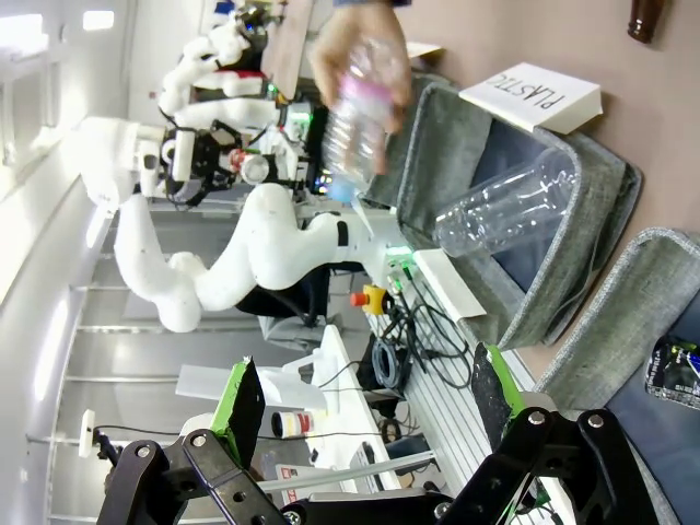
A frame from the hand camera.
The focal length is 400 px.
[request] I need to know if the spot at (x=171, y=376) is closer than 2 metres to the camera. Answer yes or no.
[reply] No.
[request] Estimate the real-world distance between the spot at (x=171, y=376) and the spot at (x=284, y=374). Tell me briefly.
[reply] Looks like 2.31 metres.
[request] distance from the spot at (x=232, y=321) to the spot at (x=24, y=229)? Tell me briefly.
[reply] 2.07 metres
